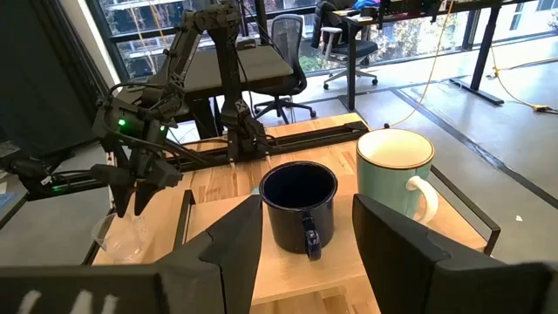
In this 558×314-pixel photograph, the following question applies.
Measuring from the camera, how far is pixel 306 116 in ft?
10.226

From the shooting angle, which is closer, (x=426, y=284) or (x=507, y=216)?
(x=426, y=284)

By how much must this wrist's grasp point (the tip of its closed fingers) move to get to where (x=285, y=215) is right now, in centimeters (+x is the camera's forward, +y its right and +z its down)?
(23.2, -0.8, 5.1)

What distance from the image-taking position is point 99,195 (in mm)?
2284

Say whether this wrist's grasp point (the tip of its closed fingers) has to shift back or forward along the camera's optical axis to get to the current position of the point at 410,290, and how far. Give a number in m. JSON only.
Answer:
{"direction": "back", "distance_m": 0.042}

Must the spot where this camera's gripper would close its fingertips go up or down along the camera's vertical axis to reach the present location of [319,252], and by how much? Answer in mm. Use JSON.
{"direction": "down", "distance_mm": 100}

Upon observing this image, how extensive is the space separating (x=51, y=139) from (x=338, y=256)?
10.589 feet

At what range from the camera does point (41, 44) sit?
7.520ft

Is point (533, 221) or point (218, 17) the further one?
point (533, 221)

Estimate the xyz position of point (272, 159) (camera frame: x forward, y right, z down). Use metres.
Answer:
(0.858, -0.034, 0.005)

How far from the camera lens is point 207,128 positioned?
1162 millimetres

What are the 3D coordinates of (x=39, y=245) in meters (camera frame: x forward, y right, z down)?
(1.879, -1.644, 0.593)

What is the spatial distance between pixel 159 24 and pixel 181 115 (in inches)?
109.84

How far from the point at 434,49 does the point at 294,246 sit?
4612 mm

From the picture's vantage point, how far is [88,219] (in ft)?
6.727

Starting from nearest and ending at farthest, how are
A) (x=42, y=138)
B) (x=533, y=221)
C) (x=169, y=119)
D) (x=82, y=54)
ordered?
1. (x=169, y=119)
2. (x=82, y=54)
3. (x=533, y=221)
4. (x=42, y=138)

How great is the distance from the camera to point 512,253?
151.1cm

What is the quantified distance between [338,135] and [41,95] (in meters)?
2.795

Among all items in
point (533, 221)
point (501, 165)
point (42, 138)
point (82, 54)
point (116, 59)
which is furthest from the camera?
point (116, 59)

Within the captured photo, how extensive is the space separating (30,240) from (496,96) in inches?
175.98

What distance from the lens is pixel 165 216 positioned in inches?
27.28

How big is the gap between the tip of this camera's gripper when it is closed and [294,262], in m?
0.291

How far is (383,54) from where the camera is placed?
13.058 feet

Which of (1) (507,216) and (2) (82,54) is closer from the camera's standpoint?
(2) (82,54)

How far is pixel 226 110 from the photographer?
0.783 metres

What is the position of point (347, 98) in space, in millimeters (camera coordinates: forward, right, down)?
(3415, 773, -708)

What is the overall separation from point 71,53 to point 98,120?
0.273 metres
